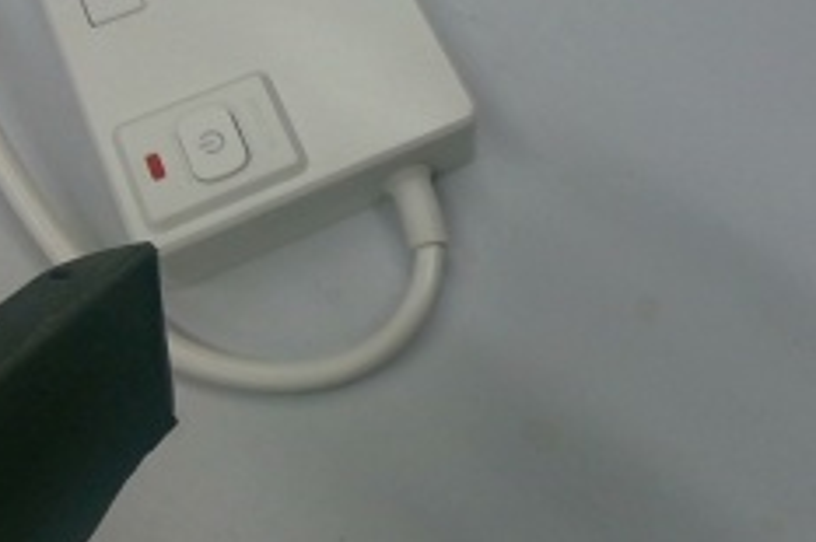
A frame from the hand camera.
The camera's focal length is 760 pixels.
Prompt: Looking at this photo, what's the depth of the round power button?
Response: ~0.17m

